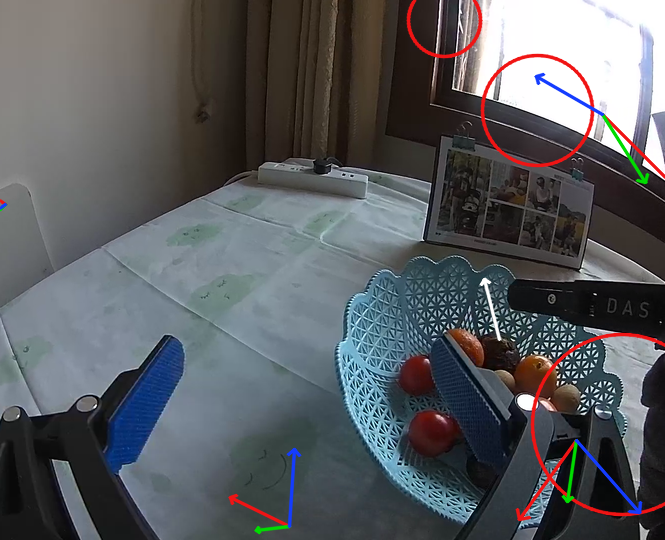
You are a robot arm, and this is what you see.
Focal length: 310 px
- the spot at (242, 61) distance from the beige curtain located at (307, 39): 8.2 inches
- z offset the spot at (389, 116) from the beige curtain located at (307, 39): 7.5 inches
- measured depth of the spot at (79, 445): 1.7 inches
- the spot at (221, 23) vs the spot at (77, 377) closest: The spot at (77, 377)
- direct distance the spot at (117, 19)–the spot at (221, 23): 11.7 inches
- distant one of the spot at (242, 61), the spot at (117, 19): The spot at (242, 61)
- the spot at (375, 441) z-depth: 5.5 inches
